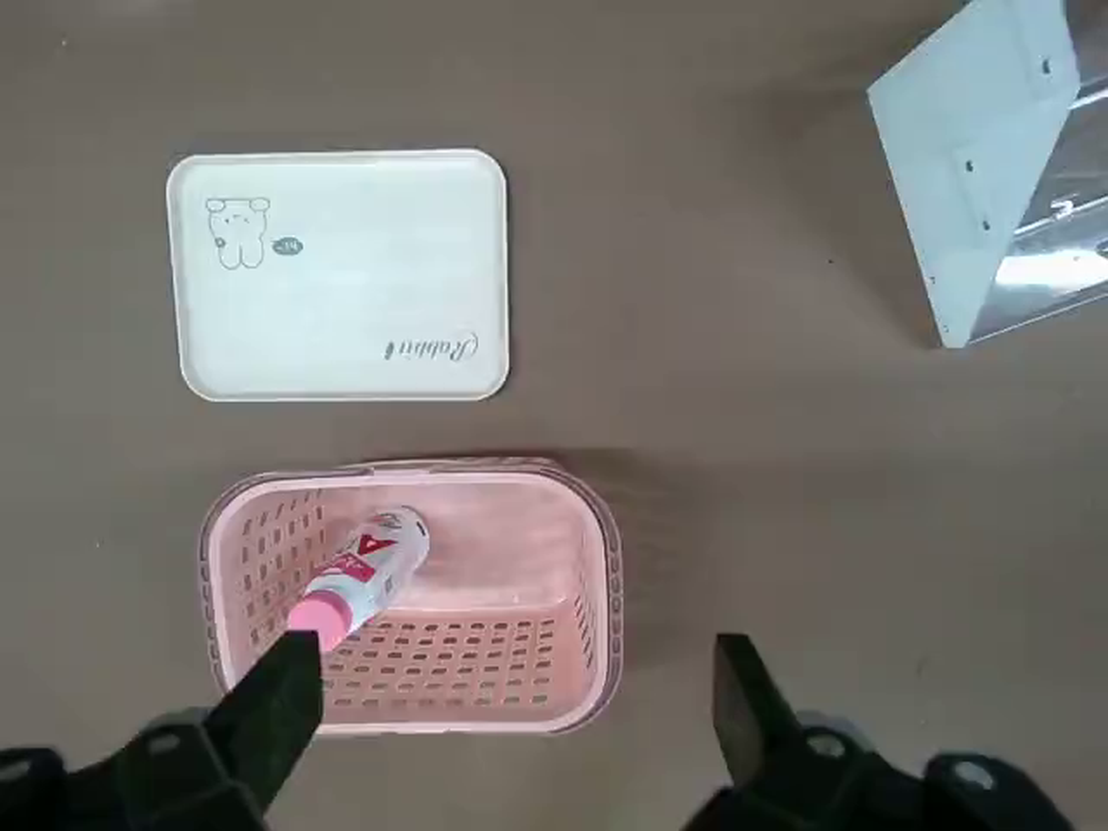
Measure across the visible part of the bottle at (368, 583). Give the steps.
True size ~ 5.5 cm
Opposite edges: (336, 556), (391, 603)
Apparent size = sqrt((391 - 336)**2 + (603 - 556)**2) = 72 px
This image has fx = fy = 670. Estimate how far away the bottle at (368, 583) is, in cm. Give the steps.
Distance = focal length * true size / apparent size = 670 * 5.5 / 72 = 51.2 cm
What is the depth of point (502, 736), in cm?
66.9
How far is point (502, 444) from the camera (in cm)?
62.8
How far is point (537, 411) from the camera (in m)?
0.623
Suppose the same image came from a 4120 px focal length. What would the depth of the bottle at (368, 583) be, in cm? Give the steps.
Distance = focal length * true size / apparent size = 4120 * 5.5 / 72 = 314.7 cm
